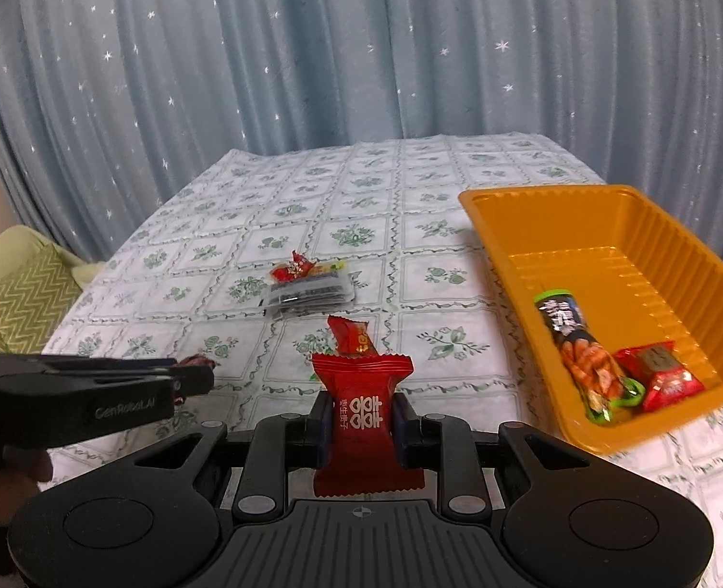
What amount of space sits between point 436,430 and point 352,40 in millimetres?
805

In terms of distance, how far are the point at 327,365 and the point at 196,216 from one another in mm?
524

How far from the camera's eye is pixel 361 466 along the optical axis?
0.116m

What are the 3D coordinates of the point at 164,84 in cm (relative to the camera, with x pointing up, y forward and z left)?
(56.8, 73.7, 52.1)

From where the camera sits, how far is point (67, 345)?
0.350m

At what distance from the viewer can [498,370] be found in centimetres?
23.9

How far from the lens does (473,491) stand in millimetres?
59

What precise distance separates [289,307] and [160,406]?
195 mm

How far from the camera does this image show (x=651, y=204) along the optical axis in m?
0.275

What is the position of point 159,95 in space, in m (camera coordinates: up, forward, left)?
(0.547, 0.758, 0.543)

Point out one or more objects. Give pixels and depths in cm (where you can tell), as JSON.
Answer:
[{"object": "green zigzag cushion", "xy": [21, 295]}, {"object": "red wrapped sweet", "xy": [660, 379], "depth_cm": 16.5}, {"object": "worktop", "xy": [209, 252], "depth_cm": 46.1}, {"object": "orange tray", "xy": [617, 271], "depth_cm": 30.1}]

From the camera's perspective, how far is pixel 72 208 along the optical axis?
100.5 cm

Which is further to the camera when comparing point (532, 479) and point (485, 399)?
point (485, 399)

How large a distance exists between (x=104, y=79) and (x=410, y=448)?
45.63 inches

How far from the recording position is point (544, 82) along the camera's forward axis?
661mm

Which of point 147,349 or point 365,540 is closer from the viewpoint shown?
point 365,540

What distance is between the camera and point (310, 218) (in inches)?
18.79

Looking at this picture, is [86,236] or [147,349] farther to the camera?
[86,236]
